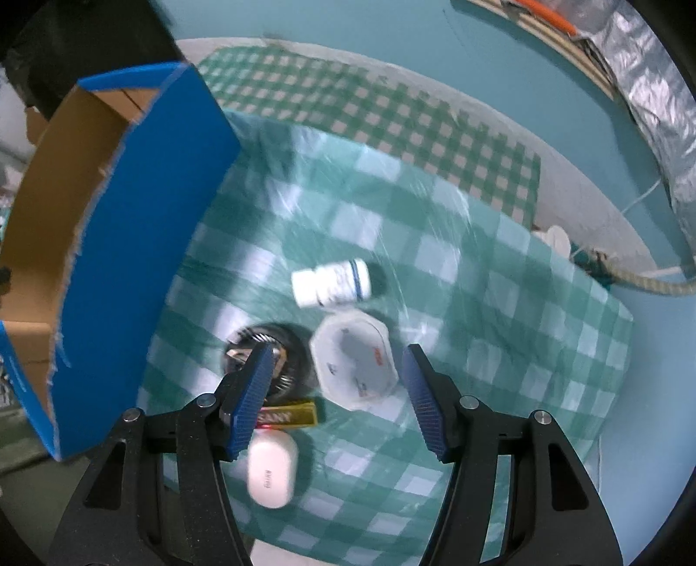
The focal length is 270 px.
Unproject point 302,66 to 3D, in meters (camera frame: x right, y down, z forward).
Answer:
(-0.100, -0.625, 0.591)

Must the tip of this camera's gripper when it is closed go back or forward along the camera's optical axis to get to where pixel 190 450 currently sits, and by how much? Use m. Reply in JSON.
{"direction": "back", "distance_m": 0.077}

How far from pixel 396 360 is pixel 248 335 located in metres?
0.11

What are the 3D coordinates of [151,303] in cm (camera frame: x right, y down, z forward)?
(-15.1, 1.8, 18.0)

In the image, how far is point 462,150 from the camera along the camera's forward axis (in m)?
0.56

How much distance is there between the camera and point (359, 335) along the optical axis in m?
0.17

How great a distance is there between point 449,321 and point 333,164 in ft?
0.51

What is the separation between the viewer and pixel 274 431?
0.17 m

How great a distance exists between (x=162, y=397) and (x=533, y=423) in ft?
0.87

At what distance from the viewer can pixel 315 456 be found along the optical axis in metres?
0.18

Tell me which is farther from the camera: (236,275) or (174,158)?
(236,275)

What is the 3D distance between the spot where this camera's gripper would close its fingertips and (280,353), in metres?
0.05

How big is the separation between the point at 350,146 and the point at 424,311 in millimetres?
149

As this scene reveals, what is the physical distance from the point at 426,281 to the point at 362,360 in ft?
0.25

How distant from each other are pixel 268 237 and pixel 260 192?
1.58 inches

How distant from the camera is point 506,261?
0.19m

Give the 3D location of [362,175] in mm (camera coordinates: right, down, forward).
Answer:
(20, -86, 205)

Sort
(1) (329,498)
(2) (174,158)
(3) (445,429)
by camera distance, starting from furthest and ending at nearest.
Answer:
(1) (329,498) → (2) (174,158) → (3) (445,429)

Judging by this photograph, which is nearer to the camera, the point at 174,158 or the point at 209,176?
the point at 174,158

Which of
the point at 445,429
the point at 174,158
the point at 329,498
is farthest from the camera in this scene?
the point at 329,498

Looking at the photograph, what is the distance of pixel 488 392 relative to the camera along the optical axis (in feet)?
0.60

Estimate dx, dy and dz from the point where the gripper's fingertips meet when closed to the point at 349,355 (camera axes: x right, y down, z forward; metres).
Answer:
(0.007, 0.012, 0.042)

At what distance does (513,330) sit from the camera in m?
0.19

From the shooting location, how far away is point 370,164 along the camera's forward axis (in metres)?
0.20

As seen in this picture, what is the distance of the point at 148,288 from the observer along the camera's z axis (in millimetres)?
169

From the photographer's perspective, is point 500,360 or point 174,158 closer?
point 174,158

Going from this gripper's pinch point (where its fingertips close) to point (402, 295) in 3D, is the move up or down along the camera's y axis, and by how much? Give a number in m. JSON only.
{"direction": "up", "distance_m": 0.026}
